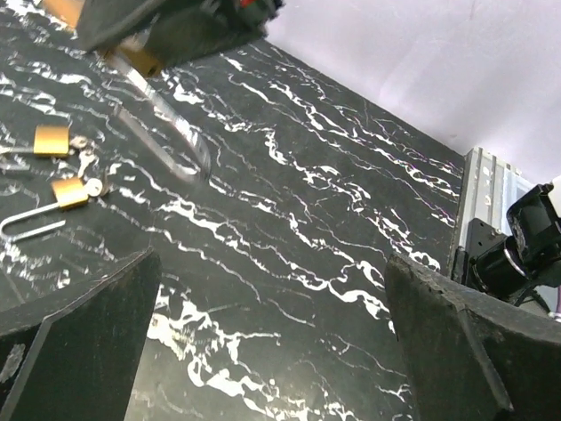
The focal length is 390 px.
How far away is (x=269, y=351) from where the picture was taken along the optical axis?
0.35m

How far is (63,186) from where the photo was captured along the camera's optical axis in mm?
367

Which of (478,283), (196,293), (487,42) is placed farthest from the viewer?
(487,42)

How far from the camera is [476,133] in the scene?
67.6 centimetres

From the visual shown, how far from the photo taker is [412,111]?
68.3cm

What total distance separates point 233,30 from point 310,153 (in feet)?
1.01

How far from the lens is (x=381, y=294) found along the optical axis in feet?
1.43

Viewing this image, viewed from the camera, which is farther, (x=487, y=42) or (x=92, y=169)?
(x=487, y=42)

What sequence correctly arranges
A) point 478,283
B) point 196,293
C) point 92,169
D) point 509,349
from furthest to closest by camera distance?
1. point 478,283
2. point 92,169
3. point 196,293
4. point 509,349

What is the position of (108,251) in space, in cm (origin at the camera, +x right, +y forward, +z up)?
(-16.1, 35.7, -3.8)

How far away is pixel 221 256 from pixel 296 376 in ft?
0.45

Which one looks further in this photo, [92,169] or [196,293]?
[92,169]

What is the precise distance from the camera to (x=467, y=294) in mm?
100

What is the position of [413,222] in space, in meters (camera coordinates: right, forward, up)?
(0.181, 0.525, -0.016)

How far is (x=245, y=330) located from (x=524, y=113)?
0.57 m

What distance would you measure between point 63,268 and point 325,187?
1.033 ft

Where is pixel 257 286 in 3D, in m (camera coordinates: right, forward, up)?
(-0.023, 0.387, -0.076)

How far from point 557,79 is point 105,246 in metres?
0.66

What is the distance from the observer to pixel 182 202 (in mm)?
417

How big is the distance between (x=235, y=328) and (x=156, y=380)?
0.264 feet

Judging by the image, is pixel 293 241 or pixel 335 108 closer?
pixel 293 241

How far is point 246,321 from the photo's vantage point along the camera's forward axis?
0.36 meters

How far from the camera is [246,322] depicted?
1.186ft
